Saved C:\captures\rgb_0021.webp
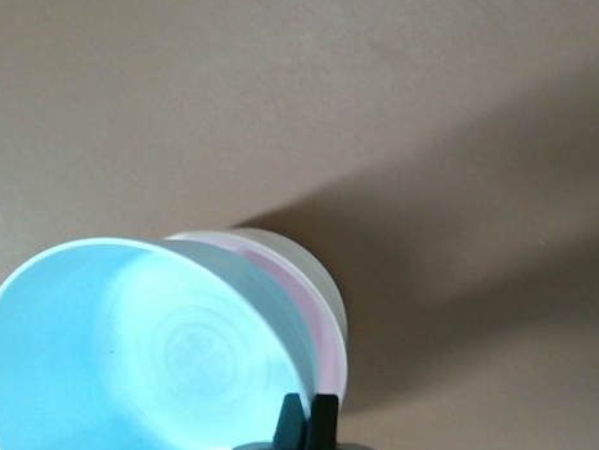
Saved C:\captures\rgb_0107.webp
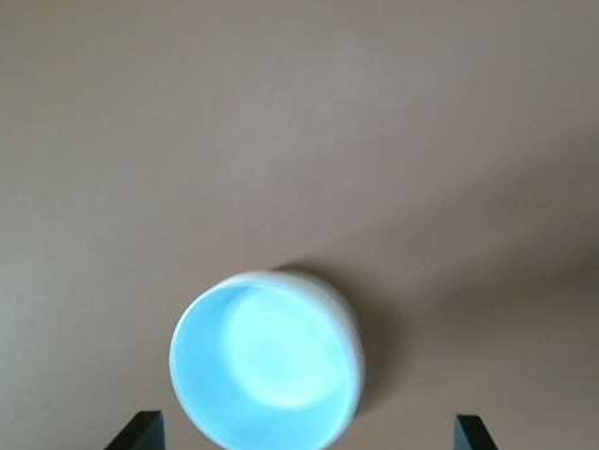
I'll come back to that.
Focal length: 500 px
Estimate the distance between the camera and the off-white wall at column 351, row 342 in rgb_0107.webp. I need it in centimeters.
approximately 30 centimetres
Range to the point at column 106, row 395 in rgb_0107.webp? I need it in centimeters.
approximately 42 centimetres
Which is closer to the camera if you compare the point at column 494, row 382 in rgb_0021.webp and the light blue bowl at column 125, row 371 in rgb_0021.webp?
the light blue bowl at column 125, row 371 in rgb_0021.webp
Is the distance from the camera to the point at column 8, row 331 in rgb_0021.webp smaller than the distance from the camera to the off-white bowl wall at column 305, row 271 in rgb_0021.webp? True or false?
true
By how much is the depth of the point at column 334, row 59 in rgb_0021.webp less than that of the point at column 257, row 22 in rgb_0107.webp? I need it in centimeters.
10 centimetres
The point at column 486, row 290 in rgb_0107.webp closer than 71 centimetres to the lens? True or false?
true
